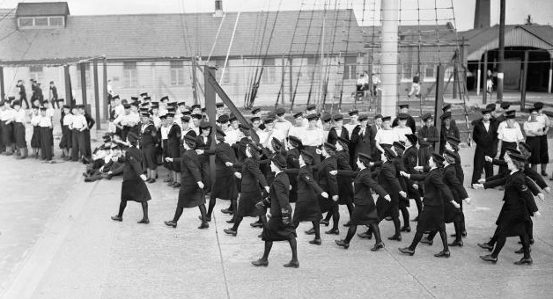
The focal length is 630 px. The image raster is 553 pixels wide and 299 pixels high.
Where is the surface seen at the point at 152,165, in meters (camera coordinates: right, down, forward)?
(-2.73, 0.36, 13.81)

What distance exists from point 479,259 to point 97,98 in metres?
17.0

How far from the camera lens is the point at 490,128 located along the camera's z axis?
12684 millimetres

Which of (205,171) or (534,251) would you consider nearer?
(534,251)

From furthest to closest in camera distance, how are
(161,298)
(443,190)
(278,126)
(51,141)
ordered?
(51,141) → (278,126) → (443,190) → (161,298)

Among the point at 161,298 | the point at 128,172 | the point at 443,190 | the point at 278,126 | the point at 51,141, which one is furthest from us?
the point at 51,141

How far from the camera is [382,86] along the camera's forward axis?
15779mm

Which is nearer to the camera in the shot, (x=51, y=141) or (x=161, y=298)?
(x=161, y=298)

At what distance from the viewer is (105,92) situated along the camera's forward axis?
21426 mm

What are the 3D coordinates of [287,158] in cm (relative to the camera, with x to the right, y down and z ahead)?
(17, 14, 978)

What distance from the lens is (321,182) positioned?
9617mm

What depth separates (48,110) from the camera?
17426mm

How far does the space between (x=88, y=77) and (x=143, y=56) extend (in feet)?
11.9

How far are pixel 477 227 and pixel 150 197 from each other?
17.6 ft

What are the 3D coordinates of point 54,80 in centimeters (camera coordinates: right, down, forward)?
(-1310, -407, 3695)

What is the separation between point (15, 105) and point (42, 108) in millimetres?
2134

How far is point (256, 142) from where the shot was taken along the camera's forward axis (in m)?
11.8

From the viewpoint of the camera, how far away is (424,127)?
12.2m

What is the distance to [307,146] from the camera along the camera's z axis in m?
11.5

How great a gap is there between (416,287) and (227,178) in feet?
13.0

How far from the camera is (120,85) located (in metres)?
35.9

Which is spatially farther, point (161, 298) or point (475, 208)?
point (475, 208)

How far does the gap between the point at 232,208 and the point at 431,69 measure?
3035cm
